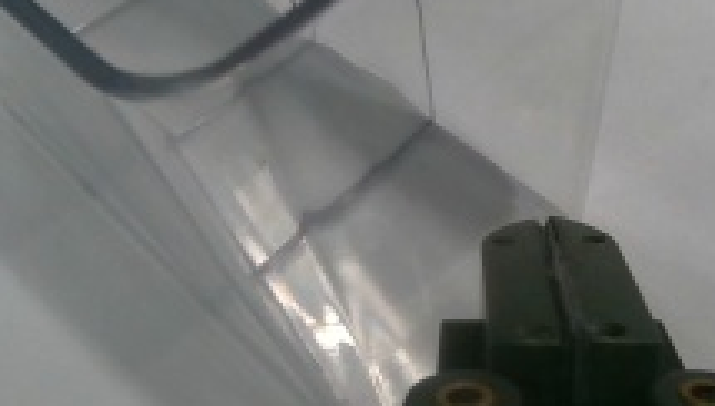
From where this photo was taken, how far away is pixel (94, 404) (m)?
It's 0.132 m away.
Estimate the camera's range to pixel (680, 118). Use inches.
5.7 in or so.
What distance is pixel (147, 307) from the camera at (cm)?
Around 14.1 cm.
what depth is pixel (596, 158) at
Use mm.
143 mm or so.
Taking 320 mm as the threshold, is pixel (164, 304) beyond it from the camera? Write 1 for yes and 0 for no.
0
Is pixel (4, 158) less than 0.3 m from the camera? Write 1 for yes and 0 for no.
1
